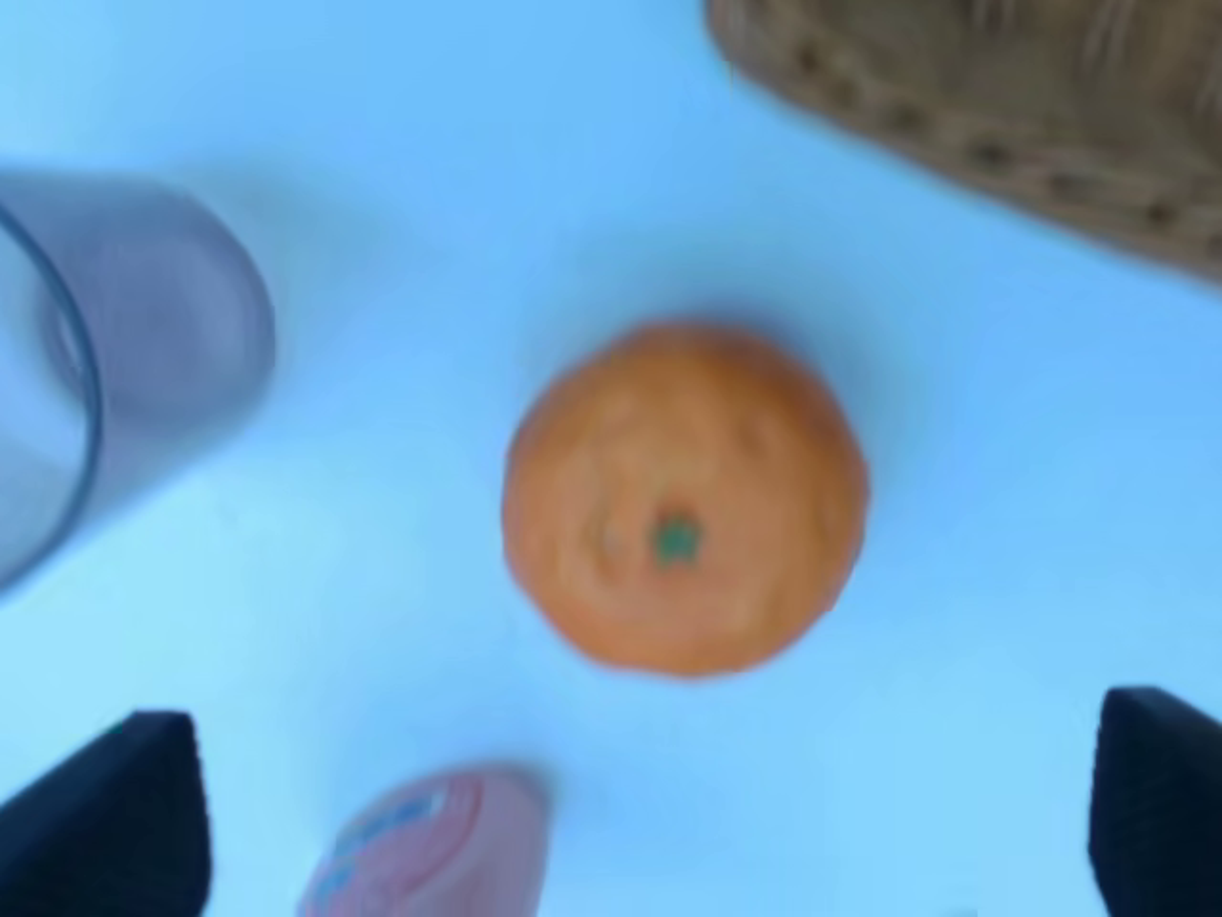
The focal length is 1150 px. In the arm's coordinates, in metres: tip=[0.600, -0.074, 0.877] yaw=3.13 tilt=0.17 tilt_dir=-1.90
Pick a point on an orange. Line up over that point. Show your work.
Orange: at (686, 497)
Where the gripper would land: (606, 526)
Offset right in the picture ≈ 0.014 m
Offset up in the picture ≈ 0.005 m
Picture right, in the arm's axes = (cos(yaw), sin(yaw)) = (cos(3.13), sin(3.13)) = (-1.000, 0.012)
Picture up, in the arm's axes = (-sin(yaw), cos(yaw)) = (-0.012, -1.000)
Move = offset right * picture right + offset up * picture up = 0.014 * (-1.000, 0.012) + 0.005 * (-0.012, -1.000) = (-0.014, -0.005) m
Target = tip + move = (0.600, -0.074) + (-0.014, -0.005) = (0.586, -0.079) m
Distance to move = sqrt((-0.014)^2 + (-0.005)^2) = 0.015 m
Lined up before moving (within 0.02 m)? 0.015 < 0.02, so yes
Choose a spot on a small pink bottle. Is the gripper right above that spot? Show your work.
Small pink bottle: at (430, 841)
Where the gripper would land: (606, 526)
Offset right in the picture ≈ -0.037 m
Offset up in the picture ≈ -0.078 m
Picture right, in the arm's axes = (cos(yaw), sin(yaw)) = (cos(3.13), sin(3.13)) = (-1.000, 0.012)
Picture up, in the arm's axes = (-sin(yaw), cos(yaw)) = (-0.012, -1.000)
Move = offset right * picture right + offset up * picture up = -0.037 * (-1.000, 0.012) + (-0.078) * (-0.012, -1.000) = (0.038, 0.078) m
Target = tip + move = (0.600, -0.074) + (0.038, 0.078) = (0.638, 0.004) m
Distance to move = sqrt(0.038^2 + 0.078^2) = 0.087 m
Lined up (within 0.02 m)? 0.087 >= 0.02, so no
